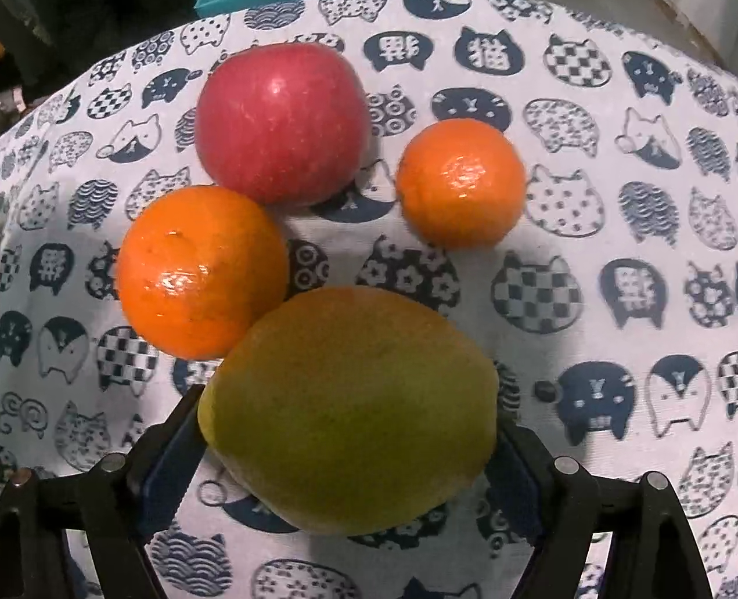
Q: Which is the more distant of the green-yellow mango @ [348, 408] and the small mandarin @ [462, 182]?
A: the small mandarin
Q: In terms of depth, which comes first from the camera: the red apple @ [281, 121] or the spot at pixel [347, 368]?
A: the spot at pixel [347, 368]
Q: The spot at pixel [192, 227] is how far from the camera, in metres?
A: 0.098 metres
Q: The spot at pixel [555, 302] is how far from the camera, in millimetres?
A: 132 millimetres
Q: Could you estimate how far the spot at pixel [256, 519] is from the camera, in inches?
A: 4.6 inches
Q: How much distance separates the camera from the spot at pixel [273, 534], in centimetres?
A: 11.3 centimetres
